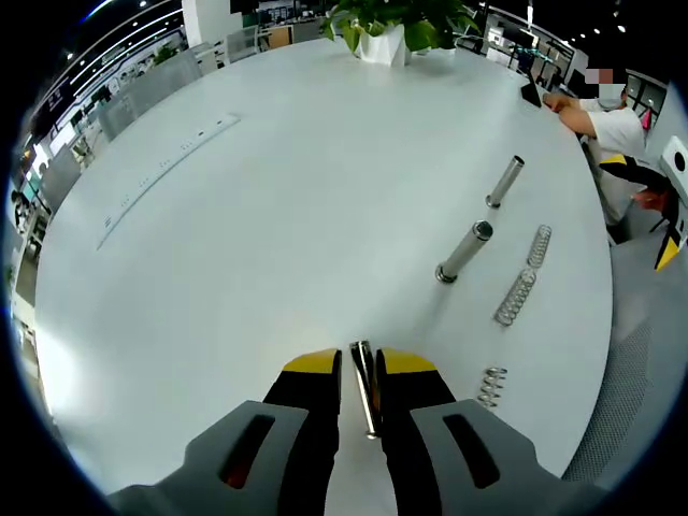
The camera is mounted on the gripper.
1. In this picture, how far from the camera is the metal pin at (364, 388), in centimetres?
Close to 11.2 cm.
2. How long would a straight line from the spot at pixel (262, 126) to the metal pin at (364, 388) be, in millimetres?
Best guess: 307 mm.
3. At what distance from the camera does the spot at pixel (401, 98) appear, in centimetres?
Around 30.3 cm.
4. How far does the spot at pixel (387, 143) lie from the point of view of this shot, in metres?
Approximately 0.229 m.
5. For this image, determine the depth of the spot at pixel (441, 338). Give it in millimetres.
The camera is 131 mm from the spot at pixel (441, 338).
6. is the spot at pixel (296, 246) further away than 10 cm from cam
yep
